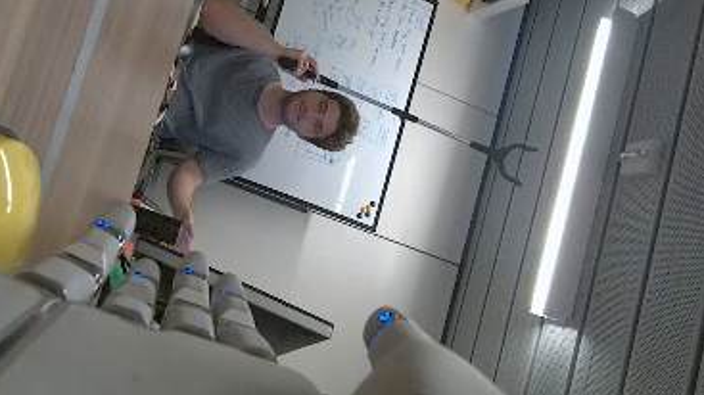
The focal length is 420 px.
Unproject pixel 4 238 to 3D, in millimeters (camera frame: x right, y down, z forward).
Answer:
(-138, 15, 146)

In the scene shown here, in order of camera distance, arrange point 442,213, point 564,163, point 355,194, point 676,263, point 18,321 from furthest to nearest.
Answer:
point 442,213
point 355,194
point 564,163
point 676,263
point 18,321

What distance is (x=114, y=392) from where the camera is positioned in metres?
0.055

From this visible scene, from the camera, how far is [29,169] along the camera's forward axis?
157mm

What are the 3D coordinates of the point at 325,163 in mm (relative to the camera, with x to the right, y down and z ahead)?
(-151, -148, 2112)

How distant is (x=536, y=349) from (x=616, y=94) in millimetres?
1022

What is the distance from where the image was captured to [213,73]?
1346 millimetres

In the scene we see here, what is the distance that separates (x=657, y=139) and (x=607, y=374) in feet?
2.649

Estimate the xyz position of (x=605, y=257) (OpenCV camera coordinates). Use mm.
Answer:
(933, 223, 1806)

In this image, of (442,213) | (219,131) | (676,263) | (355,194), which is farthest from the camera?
(442,213)

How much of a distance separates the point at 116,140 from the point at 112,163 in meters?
0.023

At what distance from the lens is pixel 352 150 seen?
7.090ft

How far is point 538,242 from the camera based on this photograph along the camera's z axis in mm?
2137

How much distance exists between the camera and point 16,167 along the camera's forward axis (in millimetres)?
148

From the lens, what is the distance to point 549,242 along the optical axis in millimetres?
1892

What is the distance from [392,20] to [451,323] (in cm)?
154.7

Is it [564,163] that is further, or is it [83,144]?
[564,163]

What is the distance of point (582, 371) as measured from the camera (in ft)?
5.667

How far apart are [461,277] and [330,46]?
138.5cm

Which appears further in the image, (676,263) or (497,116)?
(497,116)

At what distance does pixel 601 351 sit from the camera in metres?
1.694

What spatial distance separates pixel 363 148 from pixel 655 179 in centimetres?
111.7

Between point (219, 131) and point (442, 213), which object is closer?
point (219, 131)
